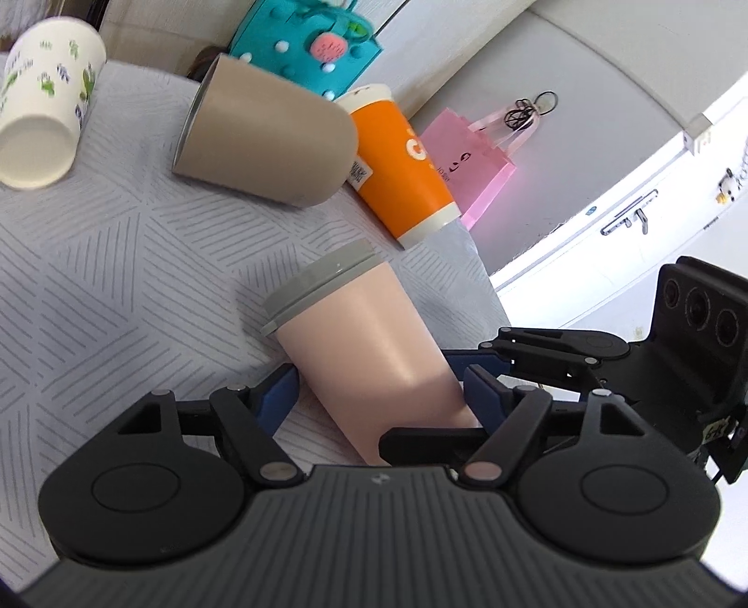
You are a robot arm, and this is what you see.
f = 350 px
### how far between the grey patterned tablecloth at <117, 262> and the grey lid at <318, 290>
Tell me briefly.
Roughly 10.0 cm.

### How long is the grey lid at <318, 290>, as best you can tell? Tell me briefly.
Roughly 5.2 cm.

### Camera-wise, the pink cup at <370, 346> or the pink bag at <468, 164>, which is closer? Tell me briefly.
Closer: the pink cup

